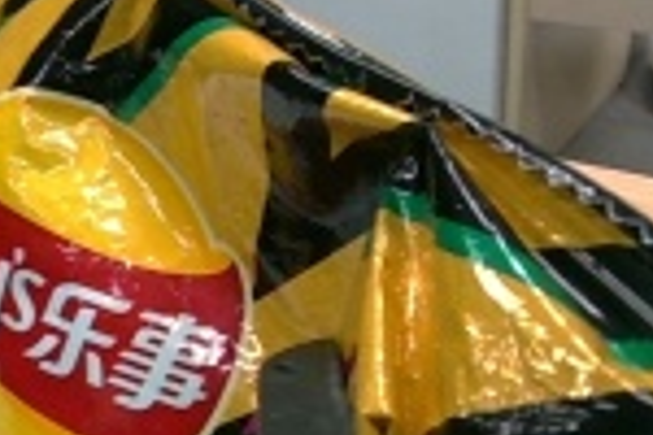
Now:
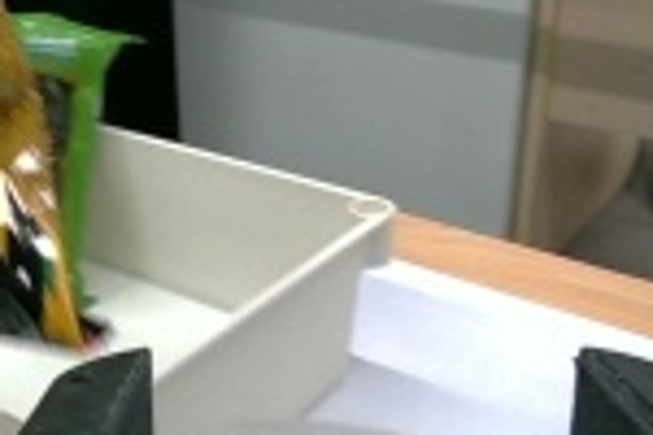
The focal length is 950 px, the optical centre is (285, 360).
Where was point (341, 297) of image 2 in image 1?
hidden
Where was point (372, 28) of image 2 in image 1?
out of view
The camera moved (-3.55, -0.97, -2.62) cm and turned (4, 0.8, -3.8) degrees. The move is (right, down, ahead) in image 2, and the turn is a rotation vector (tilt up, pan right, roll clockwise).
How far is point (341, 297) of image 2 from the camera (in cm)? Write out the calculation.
Match in image 1: hidden, so can't triangulate
Depth by eye ≈ 38.9 cm
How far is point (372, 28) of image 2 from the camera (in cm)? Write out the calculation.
Match in image 1: out of view, so can't triangulate
Depth by eye ≈ 160.6 cm
